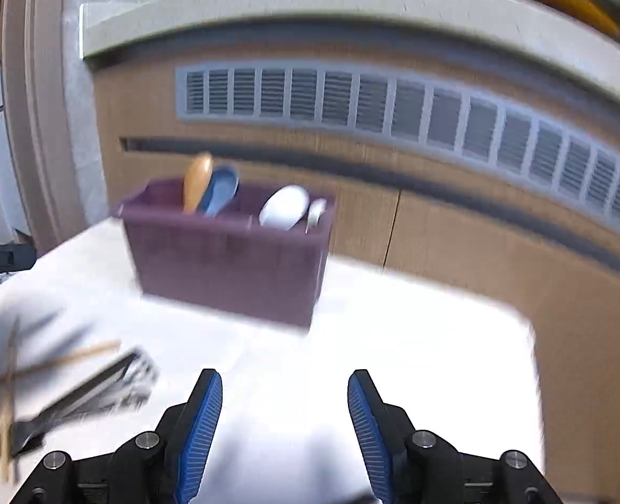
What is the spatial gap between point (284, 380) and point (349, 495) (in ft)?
0.343

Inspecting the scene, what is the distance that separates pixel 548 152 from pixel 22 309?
0.596 metres

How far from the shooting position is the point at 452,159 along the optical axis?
1.034 feet

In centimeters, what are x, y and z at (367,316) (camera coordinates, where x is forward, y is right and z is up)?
(31.5, 5.8, -6.2)

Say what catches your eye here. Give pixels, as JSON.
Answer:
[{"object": "white counter", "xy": [339, 0]}]

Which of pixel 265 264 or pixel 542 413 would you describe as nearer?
pixel 265 264

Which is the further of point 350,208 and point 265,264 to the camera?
point 350,208

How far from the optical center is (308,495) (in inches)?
6.34

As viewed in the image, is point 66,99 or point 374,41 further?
point 66,99

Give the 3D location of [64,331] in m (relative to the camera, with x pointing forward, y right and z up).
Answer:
(0.247, -0.240, -0.072)

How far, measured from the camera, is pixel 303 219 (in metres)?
0.300

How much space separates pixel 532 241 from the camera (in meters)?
0.315

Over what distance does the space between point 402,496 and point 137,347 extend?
0.259 m

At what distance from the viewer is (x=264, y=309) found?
11.57 inches

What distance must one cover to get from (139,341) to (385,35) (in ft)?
1.255

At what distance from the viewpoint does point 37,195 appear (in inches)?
16.44

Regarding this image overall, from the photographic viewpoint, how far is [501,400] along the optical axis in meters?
0.231

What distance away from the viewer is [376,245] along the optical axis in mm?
396
